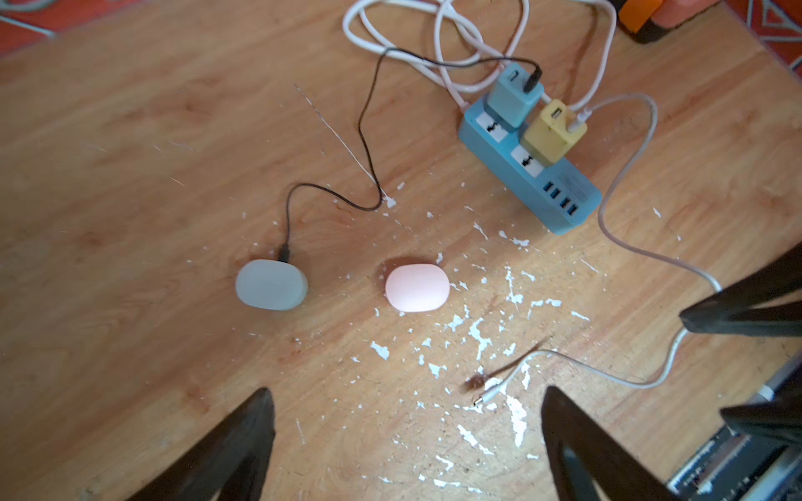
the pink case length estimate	2.3 in
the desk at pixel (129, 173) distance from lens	11.6 in
